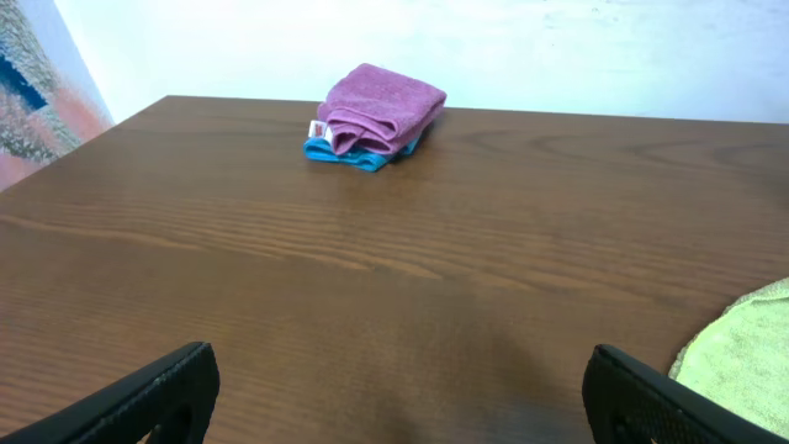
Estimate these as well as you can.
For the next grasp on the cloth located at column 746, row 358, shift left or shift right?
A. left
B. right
B. right
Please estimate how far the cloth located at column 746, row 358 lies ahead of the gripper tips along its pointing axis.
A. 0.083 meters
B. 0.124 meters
B. 0.124 meters
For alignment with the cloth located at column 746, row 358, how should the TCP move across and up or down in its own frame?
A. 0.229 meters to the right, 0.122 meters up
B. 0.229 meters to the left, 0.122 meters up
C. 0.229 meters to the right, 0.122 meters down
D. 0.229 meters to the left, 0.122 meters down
C. 0.229 meters to the right, 0.122 meters down
